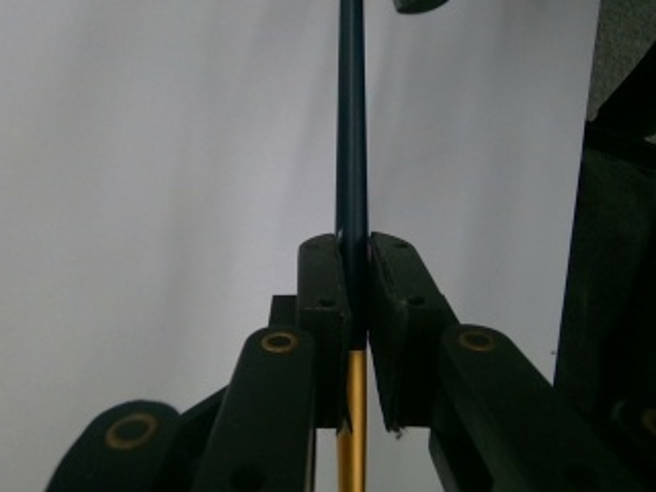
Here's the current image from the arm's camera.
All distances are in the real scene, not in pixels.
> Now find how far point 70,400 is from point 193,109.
13.1 cm
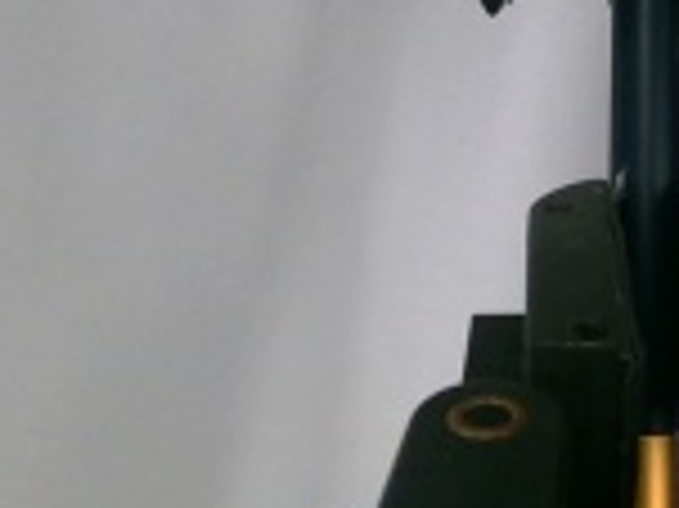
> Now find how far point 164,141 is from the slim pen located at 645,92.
11.6 cm
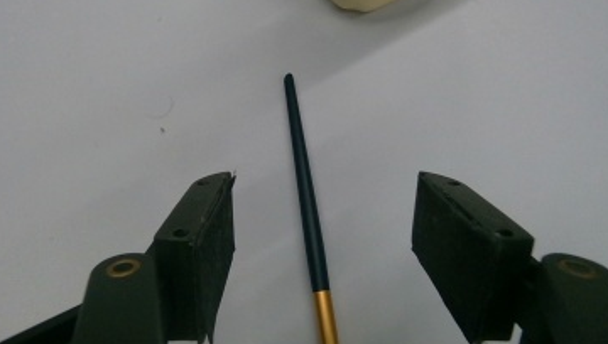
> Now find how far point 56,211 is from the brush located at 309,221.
12.5 cm
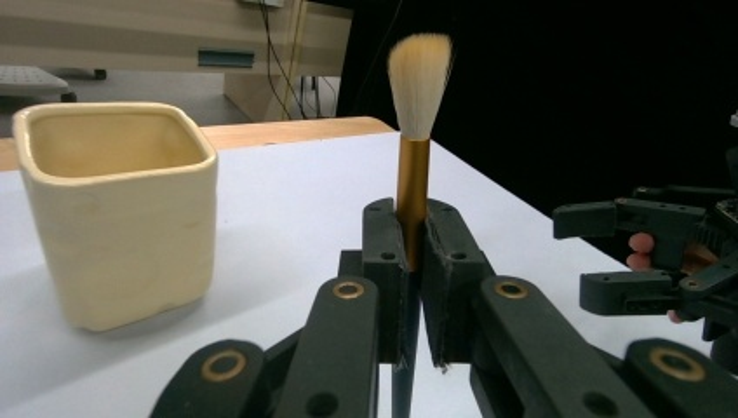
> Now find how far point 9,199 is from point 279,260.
20.7 cm
